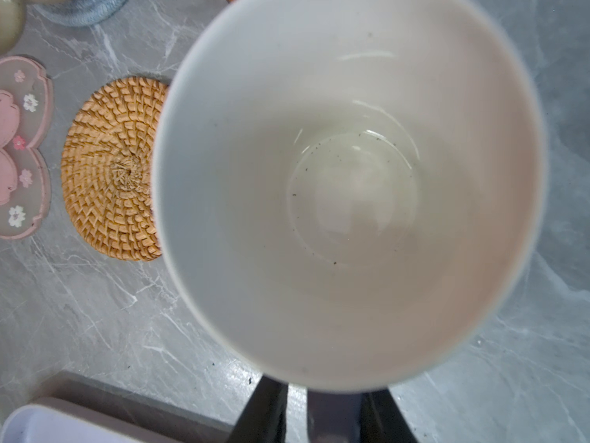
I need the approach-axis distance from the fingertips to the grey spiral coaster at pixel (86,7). 14.6 centimetres.
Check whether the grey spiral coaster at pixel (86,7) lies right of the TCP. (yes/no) No.
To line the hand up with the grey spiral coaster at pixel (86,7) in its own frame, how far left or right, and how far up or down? Left 15.4 centimetres; up 12.5 centimetres.
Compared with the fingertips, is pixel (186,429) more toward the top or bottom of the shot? Bottom.
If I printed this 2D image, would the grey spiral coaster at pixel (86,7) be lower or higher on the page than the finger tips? Higher.
